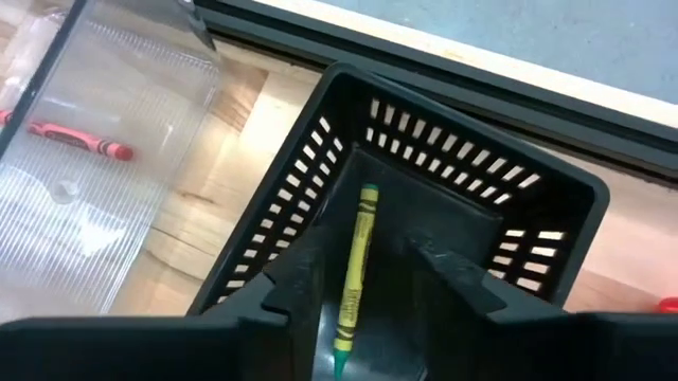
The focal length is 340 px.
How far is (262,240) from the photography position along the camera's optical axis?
152 mm

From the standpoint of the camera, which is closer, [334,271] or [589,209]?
[589,209]

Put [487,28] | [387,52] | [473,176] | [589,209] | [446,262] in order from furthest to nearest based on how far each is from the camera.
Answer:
[487,28] > [387,52] > [473,176] > [589,209] > [446,262]

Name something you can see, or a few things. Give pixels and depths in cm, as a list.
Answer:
- black basket (424,180): 17.5 cm
- yellow-green crayon (355,277): 16.6 cm
- red crayon (67,135): 20.6 cm

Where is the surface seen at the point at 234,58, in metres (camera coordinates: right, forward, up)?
(-0.061, 0.205, 0.078)

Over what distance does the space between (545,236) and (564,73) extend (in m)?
0.10

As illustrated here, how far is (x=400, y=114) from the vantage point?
0.14 meters

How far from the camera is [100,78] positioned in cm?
21.1

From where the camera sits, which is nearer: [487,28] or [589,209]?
[589,209]

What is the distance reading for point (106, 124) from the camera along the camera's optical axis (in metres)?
0.20

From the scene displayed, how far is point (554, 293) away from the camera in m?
0.12

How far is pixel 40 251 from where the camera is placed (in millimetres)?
194

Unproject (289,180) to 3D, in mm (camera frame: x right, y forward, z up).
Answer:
(-21, 159, 4)

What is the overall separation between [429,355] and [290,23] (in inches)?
6.75

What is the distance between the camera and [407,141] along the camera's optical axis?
0.16 meters

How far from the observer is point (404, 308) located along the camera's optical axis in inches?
6.57

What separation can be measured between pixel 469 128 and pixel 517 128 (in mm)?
63

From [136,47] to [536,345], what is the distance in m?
0.25
